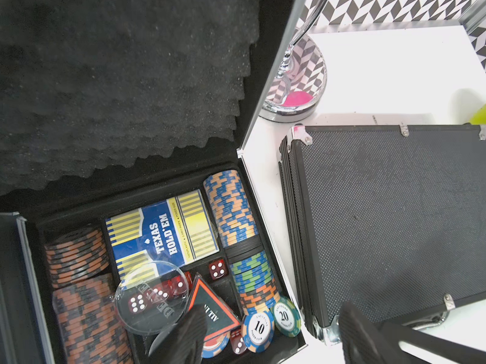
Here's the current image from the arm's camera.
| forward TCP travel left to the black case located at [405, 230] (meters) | 0.120 |
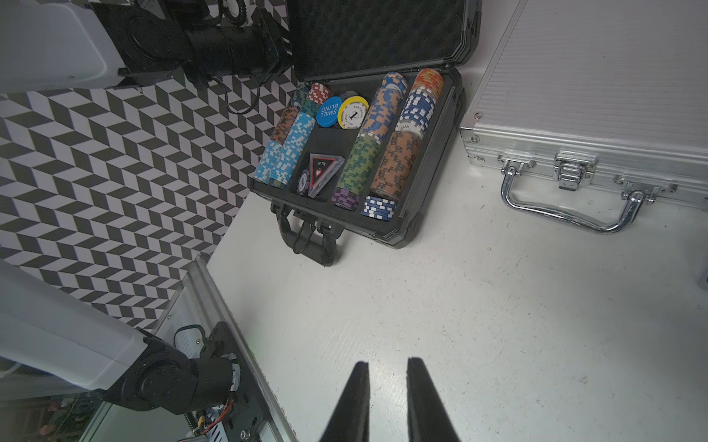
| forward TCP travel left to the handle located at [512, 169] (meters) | 0.182 |
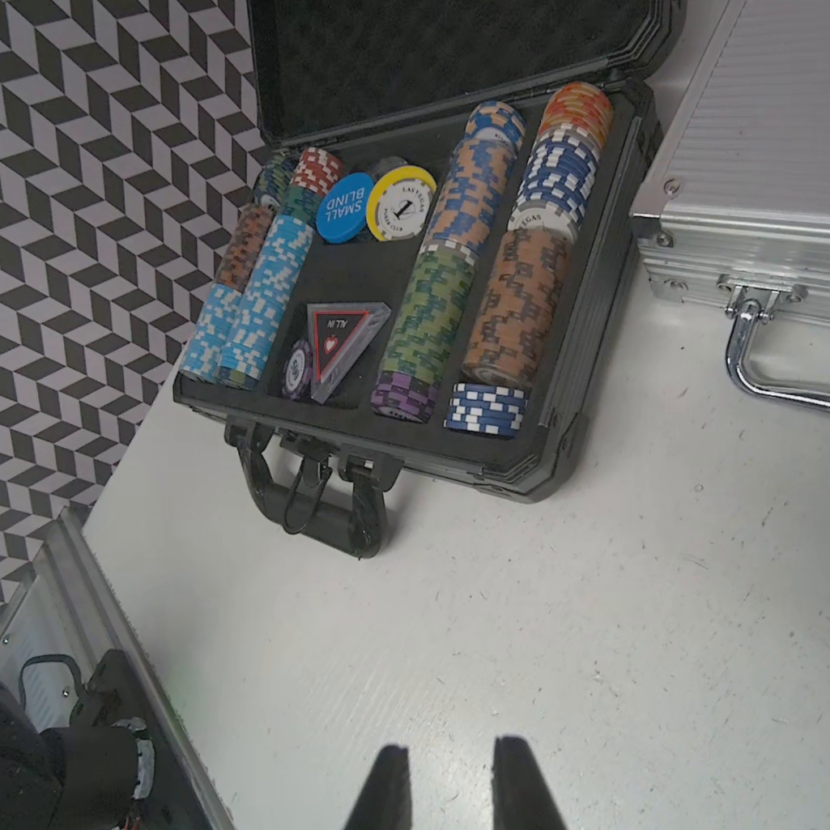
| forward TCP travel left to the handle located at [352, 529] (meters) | 0.200 |
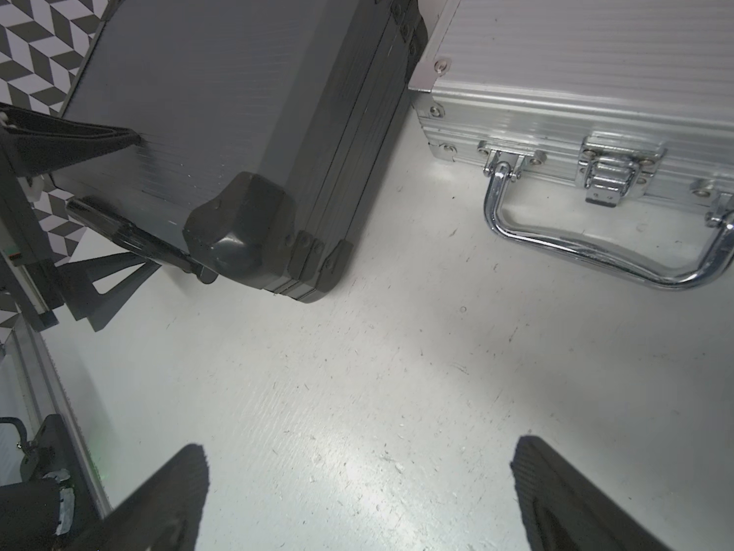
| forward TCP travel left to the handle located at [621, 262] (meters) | 0.084 |
